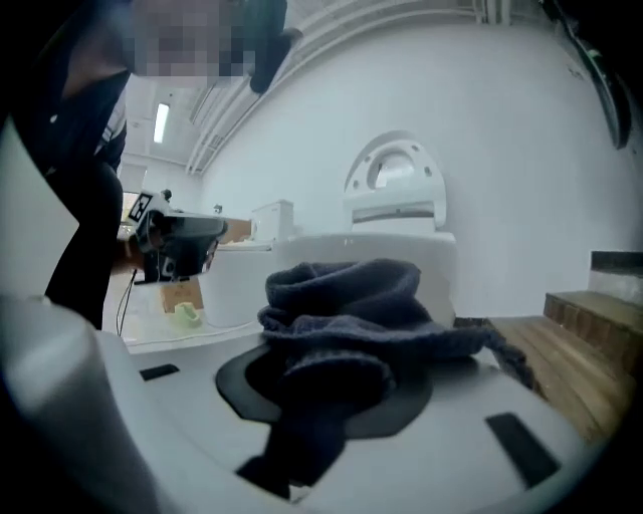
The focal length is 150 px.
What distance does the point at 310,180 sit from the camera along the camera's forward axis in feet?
3.317

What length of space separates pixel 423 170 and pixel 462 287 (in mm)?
530

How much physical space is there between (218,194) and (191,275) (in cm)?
268.6

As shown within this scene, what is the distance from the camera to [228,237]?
3.297 ft

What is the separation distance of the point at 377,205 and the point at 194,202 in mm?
4390

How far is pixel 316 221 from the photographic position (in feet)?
3.200

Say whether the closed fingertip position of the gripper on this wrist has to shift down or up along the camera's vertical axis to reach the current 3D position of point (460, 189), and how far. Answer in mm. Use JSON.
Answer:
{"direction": "up", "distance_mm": 353}

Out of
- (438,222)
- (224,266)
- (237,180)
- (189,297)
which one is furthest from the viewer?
(237,180)

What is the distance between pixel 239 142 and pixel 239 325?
2.515 meters

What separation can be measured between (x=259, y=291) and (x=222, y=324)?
0.264 meters

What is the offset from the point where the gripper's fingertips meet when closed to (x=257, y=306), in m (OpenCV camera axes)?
(-0.375, 0.234, 0.659)

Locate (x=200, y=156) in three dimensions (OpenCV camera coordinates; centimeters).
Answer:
(-275.3, -214.2, 236.6)

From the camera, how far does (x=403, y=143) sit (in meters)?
0.586

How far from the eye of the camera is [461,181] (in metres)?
0.522

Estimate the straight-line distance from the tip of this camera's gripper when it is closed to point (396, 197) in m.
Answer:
0.541

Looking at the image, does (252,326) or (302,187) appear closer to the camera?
(252,326)

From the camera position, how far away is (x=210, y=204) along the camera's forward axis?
235.5 centimetres

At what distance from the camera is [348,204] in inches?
24.30

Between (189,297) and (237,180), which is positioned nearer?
(189,297)

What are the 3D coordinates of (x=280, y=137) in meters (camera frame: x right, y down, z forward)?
(-0.459, -1.163, 1.241)

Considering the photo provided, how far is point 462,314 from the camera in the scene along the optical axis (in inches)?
20.89

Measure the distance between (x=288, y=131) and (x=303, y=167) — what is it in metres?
0.556

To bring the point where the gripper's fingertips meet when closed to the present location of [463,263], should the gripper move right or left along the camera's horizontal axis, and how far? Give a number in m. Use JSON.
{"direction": "right", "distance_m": 0.609}

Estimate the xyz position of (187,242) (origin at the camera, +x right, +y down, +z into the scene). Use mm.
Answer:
(-216, -19, 184)

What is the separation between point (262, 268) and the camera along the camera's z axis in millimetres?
794

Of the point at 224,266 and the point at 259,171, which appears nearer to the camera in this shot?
the point at 224,266

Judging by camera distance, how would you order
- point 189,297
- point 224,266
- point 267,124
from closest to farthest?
1. point 224,266
2. point 189,297
3. point 267,124
